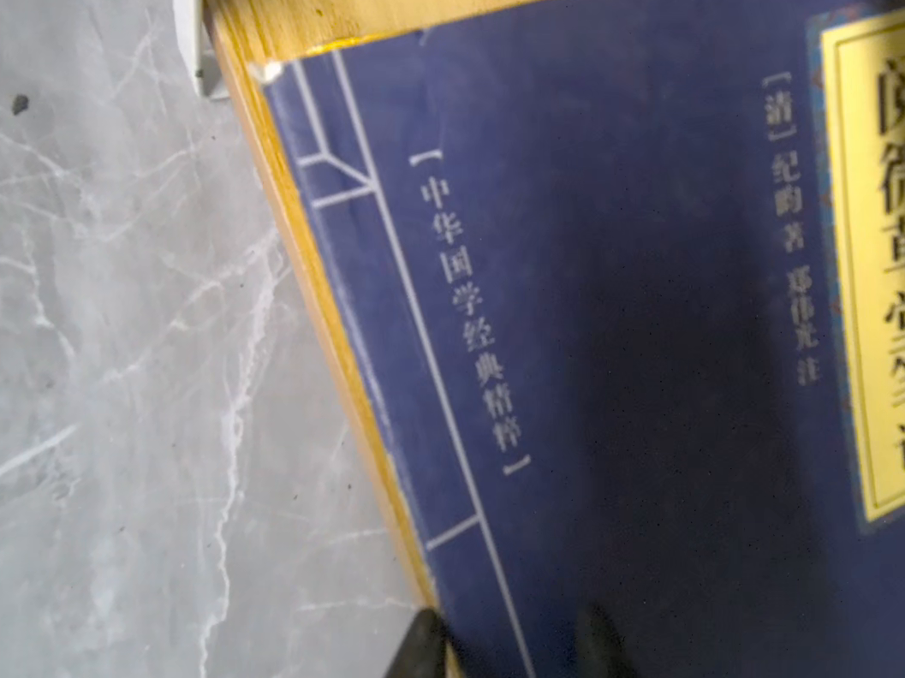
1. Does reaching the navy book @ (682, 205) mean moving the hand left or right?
Pretty sure it's right.
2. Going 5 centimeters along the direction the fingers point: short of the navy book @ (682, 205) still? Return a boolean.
false
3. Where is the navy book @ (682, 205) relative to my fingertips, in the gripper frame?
Move 3.1 centimeters right, 5.8 centimeters up and 3.1 centimeters forward.
